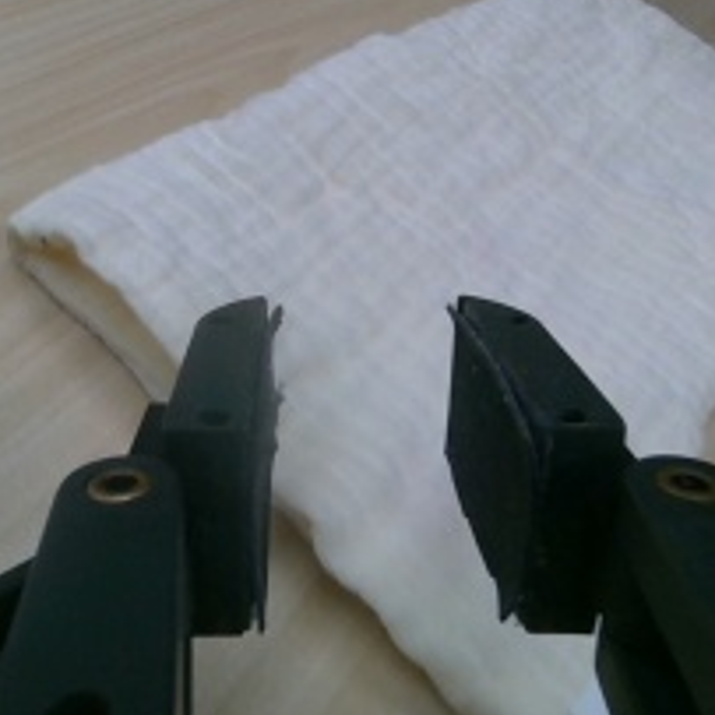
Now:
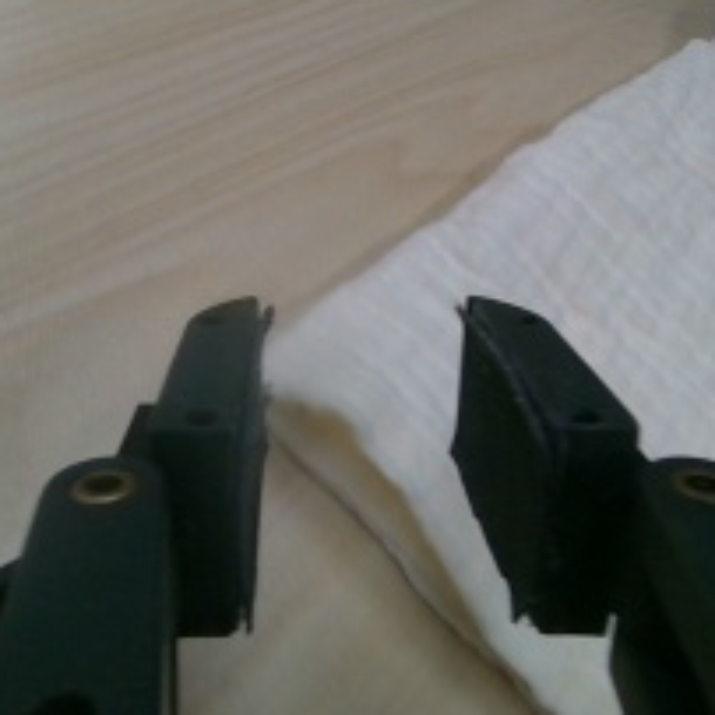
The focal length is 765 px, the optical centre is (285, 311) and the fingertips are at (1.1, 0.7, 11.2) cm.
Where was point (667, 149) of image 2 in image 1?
[455, 60]
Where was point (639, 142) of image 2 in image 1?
[426, 54]
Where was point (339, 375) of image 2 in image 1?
[109, 244]
